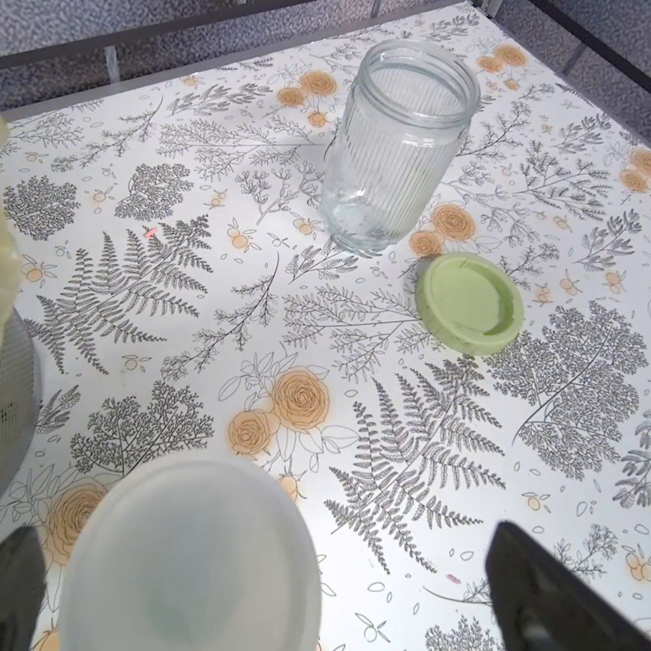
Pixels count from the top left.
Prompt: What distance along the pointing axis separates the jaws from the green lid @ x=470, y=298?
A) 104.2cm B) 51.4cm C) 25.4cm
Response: C

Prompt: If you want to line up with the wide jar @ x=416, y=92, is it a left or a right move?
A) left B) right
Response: B

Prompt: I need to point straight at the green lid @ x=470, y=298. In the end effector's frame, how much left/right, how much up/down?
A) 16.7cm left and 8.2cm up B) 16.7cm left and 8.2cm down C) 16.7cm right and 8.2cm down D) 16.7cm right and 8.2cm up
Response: C

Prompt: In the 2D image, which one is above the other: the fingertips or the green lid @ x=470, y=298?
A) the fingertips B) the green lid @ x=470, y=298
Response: B

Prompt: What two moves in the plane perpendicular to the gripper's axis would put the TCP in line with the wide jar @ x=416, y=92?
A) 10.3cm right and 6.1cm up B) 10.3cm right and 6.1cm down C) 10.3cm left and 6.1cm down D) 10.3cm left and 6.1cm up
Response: A

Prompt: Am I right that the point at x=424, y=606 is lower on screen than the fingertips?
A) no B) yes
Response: B

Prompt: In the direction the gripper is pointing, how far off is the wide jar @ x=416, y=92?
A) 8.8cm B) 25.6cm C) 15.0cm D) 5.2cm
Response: B

